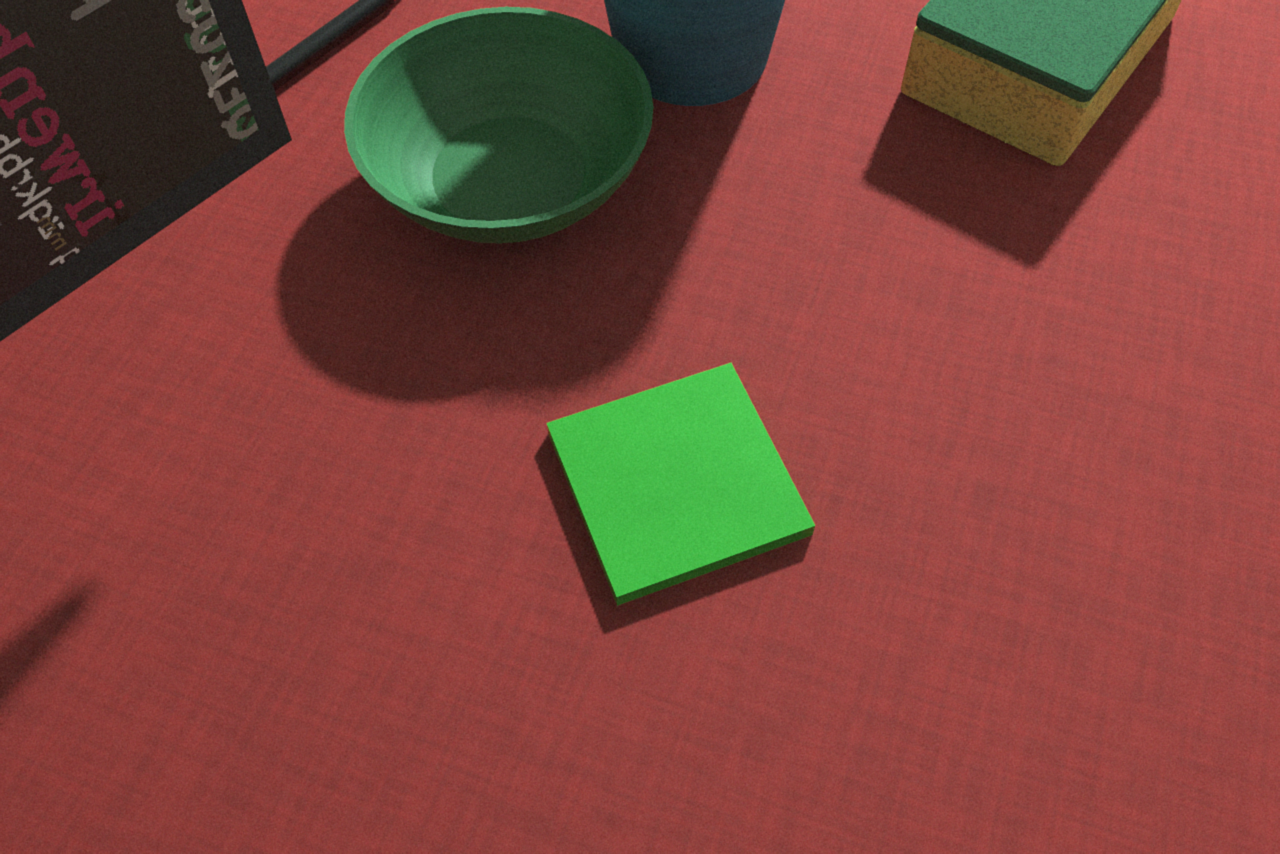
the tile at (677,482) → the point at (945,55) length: 7.9 inches
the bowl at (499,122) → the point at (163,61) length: 6.9 inches
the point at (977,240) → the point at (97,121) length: 11.6 inches
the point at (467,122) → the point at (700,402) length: 6.2 inches
